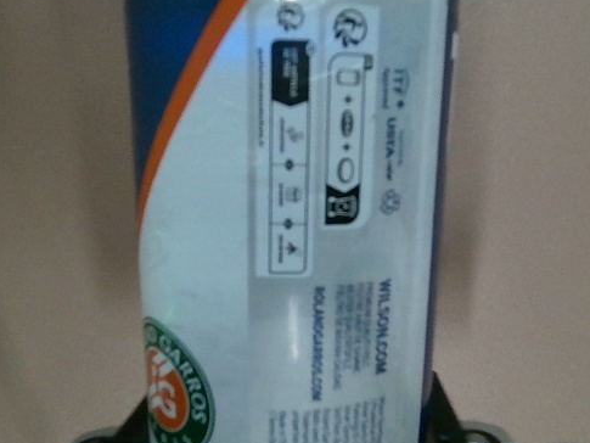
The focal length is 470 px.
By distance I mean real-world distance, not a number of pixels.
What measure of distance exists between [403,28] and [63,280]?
0.157 meters

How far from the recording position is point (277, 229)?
0.267 ft

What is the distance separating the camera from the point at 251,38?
2.96 inches

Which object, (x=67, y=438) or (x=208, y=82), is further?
(x=67, y=438)

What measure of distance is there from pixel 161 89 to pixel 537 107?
5.57 inches

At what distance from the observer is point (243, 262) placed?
8.4 cm

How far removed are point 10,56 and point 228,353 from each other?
0.484 ft

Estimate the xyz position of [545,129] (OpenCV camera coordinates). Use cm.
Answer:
(9.3, -3.4, 16.8)

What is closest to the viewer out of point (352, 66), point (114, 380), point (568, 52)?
point (352, 66)

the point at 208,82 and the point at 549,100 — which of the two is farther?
the point at 549,100

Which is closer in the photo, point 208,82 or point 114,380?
point 208,82

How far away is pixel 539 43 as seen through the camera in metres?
0.164

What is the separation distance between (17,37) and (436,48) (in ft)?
0.508

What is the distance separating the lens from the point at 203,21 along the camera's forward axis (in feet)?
0.253

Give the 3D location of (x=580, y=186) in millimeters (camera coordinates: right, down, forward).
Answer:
(108, -13, 170)

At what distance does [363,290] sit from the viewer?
0.284 feet

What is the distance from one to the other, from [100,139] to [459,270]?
0.466 ft

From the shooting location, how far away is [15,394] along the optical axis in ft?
0.624

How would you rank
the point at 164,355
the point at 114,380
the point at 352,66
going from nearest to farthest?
the point at 352,66
the point at 164,355
the point at 114,380

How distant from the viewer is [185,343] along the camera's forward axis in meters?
0.094

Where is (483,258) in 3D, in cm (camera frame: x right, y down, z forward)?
(7.2, 1.4, 17.5)

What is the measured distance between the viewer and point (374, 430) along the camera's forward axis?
99 millimetres
